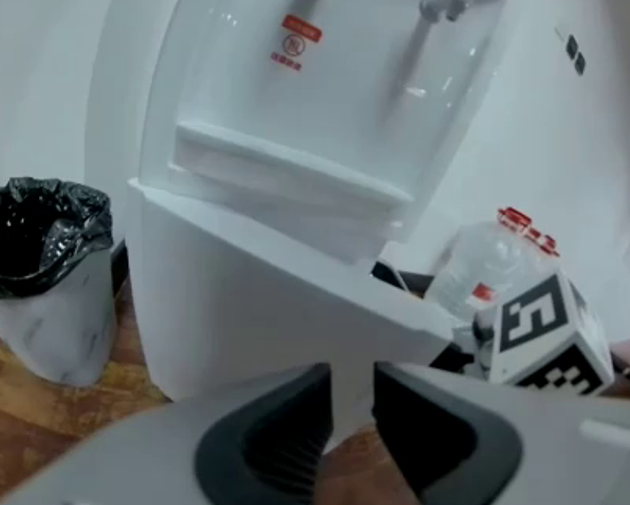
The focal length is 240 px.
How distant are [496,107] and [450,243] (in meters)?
0.56

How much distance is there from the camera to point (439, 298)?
2.799ft

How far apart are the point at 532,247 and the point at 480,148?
51.3 cm

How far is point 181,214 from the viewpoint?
175 millimetres

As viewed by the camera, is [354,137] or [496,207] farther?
[496,207]

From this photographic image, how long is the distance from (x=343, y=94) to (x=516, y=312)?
0.23 meters

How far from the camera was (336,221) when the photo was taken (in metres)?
0.24

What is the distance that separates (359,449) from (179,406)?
1.570 feet

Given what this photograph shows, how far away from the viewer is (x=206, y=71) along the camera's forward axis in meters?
0.15

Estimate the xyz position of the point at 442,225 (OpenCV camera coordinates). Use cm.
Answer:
(49.2, -10.7, 83.0)

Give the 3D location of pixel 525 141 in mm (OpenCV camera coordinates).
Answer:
(857, -460, 701)

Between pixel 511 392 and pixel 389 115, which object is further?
pixel 389 115

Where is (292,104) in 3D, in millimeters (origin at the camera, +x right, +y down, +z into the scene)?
(-22, -133, 191)

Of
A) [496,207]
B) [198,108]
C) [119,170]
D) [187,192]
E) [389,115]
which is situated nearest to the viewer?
[198,108]

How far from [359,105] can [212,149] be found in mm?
141

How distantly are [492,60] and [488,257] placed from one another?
734 mm

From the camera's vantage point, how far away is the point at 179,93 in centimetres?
14.3

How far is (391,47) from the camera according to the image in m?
0.17

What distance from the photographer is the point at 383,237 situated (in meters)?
0.27

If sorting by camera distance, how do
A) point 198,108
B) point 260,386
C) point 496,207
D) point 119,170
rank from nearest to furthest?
point 260,386 < point 198,108 < point 119,170 < point 496,207

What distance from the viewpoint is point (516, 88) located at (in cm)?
57.5

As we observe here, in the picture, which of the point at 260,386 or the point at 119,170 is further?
the point at 119,170

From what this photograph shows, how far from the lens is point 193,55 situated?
131 mm
